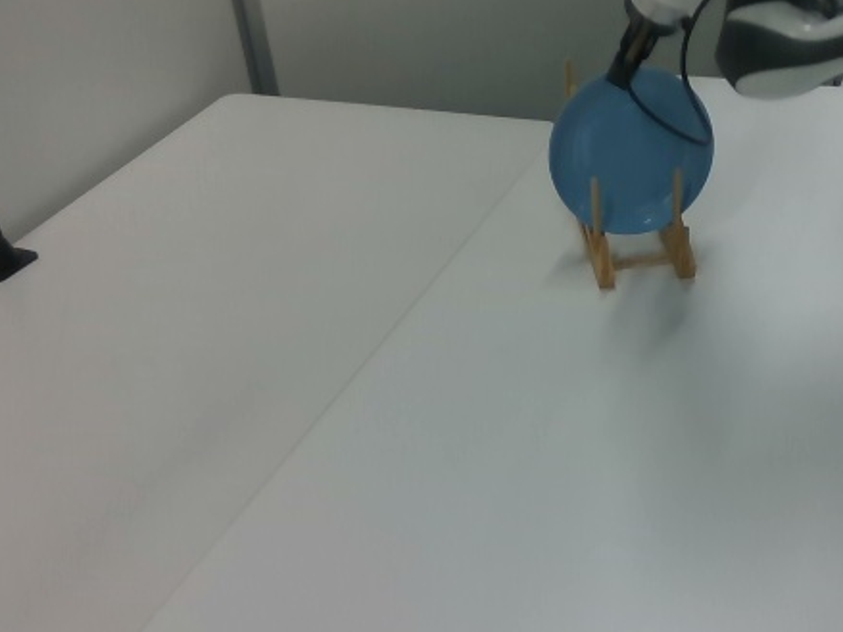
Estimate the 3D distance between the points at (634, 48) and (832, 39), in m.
0.28
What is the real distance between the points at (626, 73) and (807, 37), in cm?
27.4
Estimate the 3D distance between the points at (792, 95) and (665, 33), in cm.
19.5
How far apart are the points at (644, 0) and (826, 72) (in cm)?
20.3
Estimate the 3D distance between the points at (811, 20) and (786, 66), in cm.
4.5
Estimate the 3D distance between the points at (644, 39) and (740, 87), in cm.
19.8
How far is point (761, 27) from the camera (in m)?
1.02
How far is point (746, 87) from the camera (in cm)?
105.4
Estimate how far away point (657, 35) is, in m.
1.20
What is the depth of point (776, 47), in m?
1.02
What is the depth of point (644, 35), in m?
1.21
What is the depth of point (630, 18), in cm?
119.8
